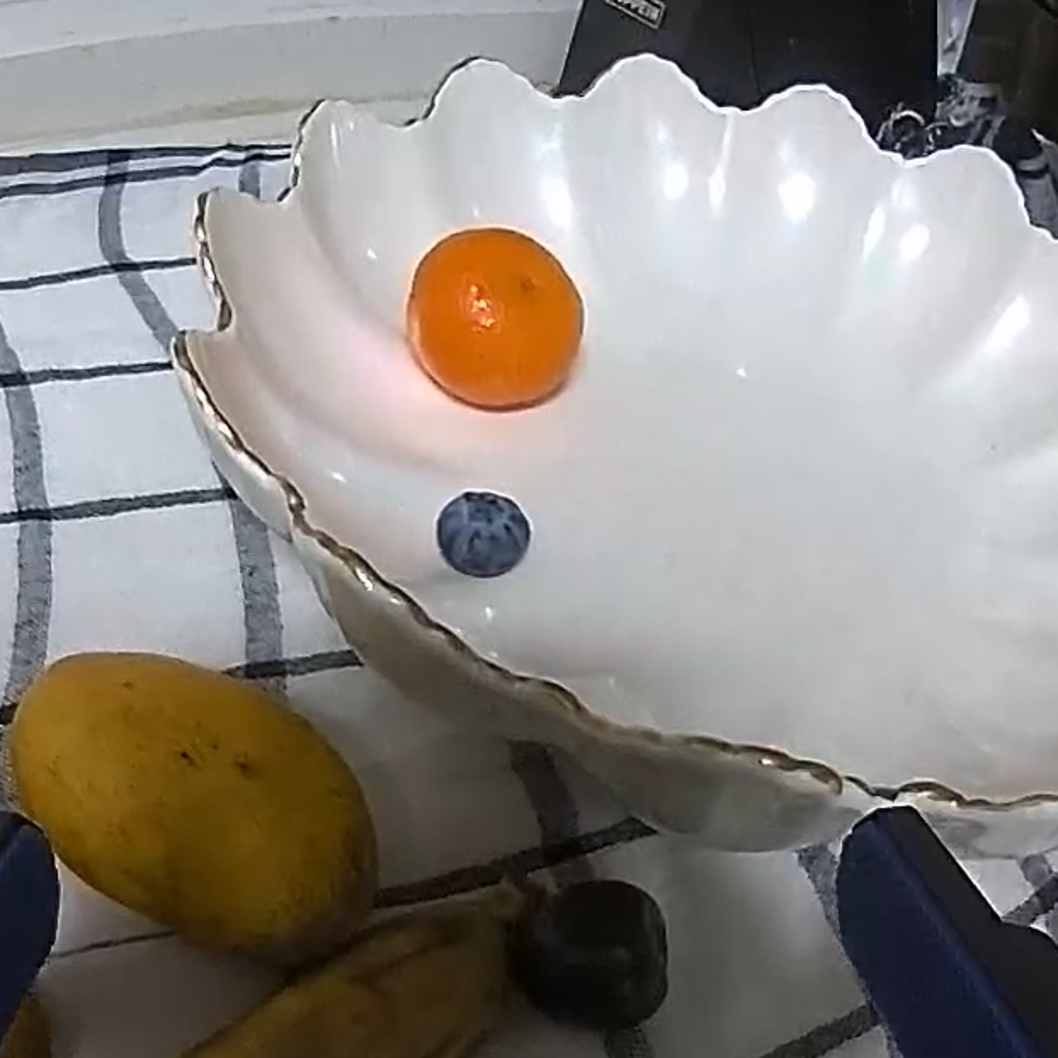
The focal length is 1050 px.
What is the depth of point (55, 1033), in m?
0.165
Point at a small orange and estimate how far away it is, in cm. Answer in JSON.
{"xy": [492, 317], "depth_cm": 26.5}
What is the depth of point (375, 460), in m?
0.259
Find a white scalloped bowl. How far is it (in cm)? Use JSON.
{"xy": [888, 500], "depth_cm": 27.8}
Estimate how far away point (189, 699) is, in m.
0.183
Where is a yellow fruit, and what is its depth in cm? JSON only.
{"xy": [170, 784], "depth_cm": 16.8}
